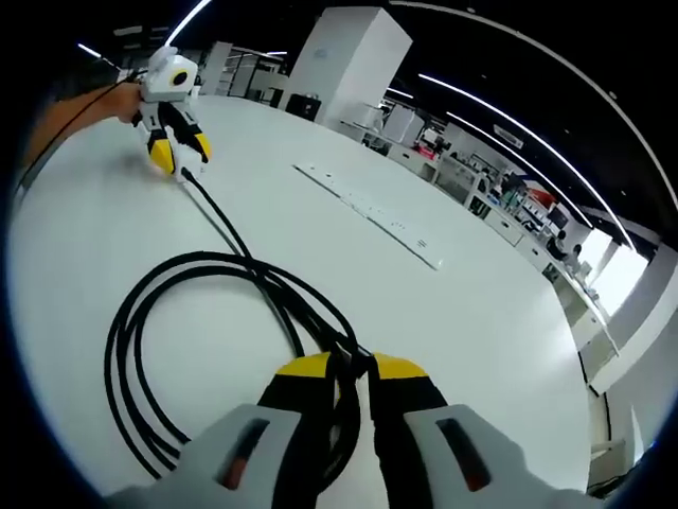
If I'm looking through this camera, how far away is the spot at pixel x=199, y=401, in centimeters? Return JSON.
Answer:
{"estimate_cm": 7.7}
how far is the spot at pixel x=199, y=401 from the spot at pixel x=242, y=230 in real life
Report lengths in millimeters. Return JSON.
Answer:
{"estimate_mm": 154}
